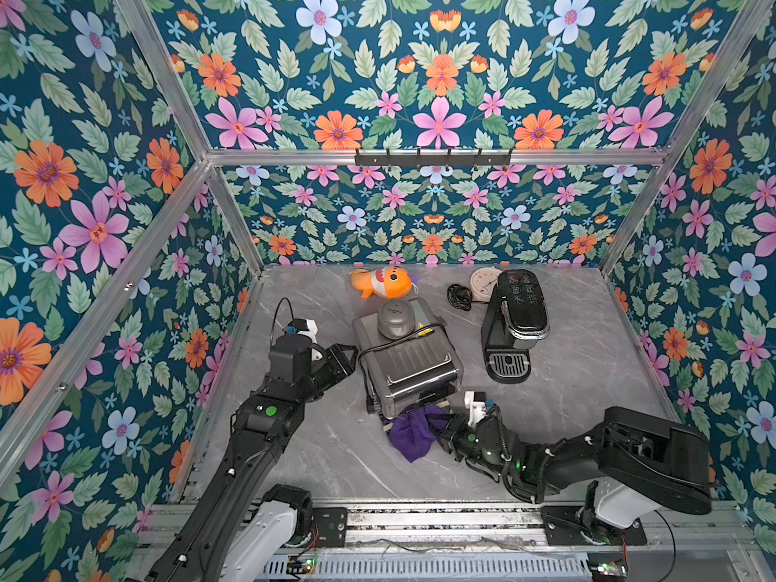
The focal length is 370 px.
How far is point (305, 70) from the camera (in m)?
0.80
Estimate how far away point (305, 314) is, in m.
1.11
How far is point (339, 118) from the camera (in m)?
0.88
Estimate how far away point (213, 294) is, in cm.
102.7
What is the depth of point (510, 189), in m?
1.05
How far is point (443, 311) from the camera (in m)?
1.11
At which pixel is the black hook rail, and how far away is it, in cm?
(387, 160), 93.5 cm
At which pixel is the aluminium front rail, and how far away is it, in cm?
(421, 528), 76.2 cm
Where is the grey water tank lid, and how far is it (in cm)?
(396, 316), 70.5 cm
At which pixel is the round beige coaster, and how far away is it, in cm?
(483, 281), 115.4 cm
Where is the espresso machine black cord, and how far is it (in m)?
(444, 332), 0.761 m
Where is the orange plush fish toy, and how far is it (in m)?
(390, 282), 1.069 m
